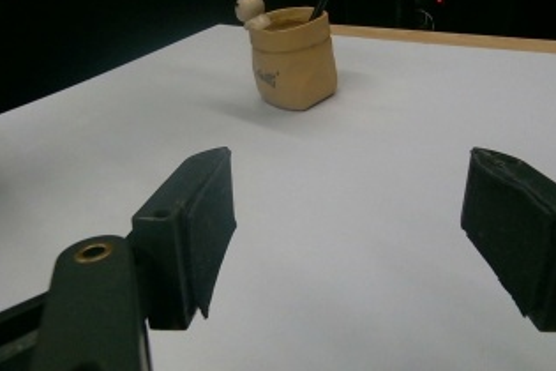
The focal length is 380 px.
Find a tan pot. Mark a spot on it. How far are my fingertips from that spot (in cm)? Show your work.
Where the fingertips would meet: at (345, 188), depth ~ 11.2 cm
Tan pot: at (292, 46), depth ~ 32.3 cm
Ahead = object depth - fingertip depth = 32.3 - 11.2 = 21.1 cm
Right of the fingertips ~ -2.8 cm
Down from the fingertips ~ -10.4 cm
Total distance = sqrt(ahead**2 + right**2 + down**2) = sqrt(21.1**2 + (-2.8)**2 + (-10.4)**2) = 23.7 cm
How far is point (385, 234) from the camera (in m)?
0.22
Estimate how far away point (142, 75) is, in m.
0.52
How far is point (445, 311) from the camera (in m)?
0.17
